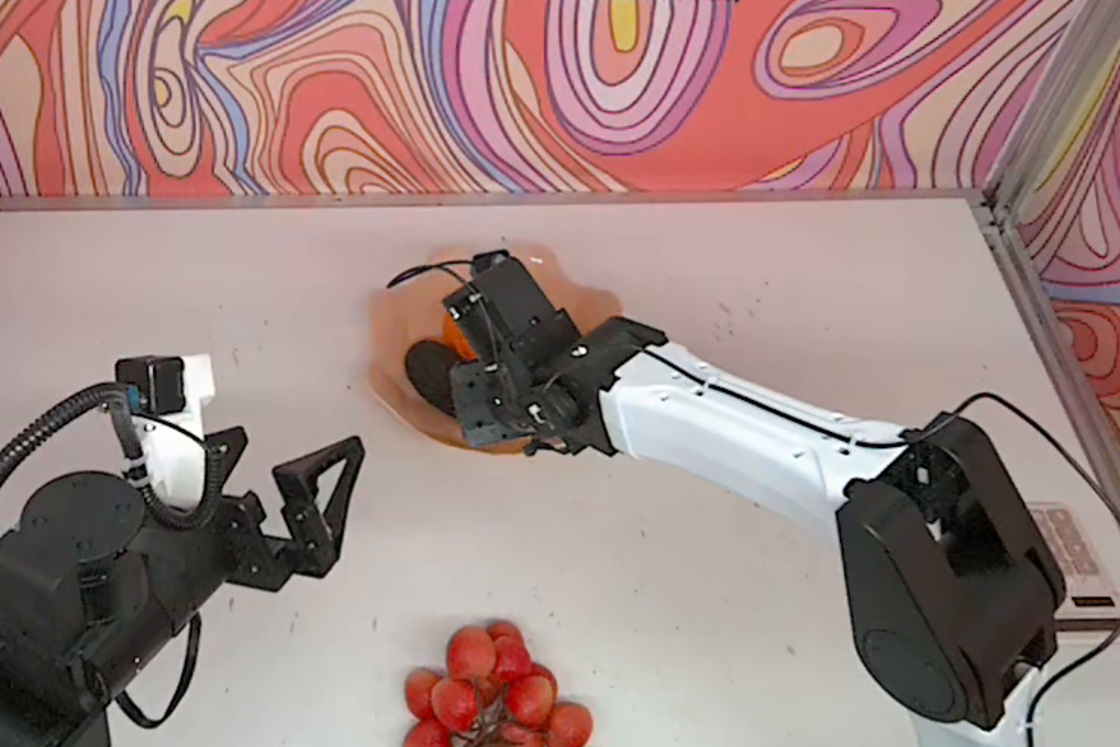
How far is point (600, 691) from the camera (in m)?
0.886
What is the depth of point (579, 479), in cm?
101.2
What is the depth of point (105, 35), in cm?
112.1
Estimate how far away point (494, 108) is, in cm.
119.7
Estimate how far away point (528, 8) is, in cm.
111.5
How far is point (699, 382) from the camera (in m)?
0.647
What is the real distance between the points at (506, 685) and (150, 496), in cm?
35.7
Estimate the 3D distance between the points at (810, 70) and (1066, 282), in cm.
36.0
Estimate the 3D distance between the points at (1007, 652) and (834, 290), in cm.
65.8
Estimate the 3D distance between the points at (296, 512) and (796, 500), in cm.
27.0
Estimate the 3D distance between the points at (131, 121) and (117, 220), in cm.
13.0
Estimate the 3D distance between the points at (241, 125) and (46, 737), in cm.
80.2
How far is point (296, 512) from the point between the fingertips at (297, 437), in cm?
10.2
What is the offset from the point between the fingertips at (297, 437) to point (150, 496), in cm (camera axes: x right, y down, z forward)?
-6.7, 1.9, -10.9
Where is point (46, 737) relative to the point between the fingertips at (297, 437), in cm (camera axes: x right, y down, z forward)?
-9.2, 11.5, -20.4
